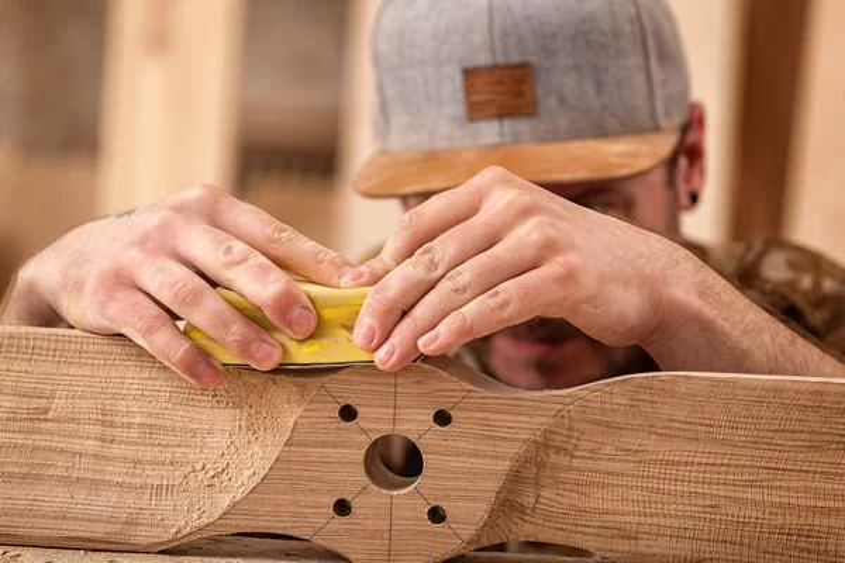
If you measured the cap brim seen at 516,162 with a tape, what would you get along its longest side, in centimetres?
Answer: 17.5 centimetres
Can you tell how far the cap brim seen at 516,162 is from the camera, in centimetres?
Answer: 84.4 centimetres
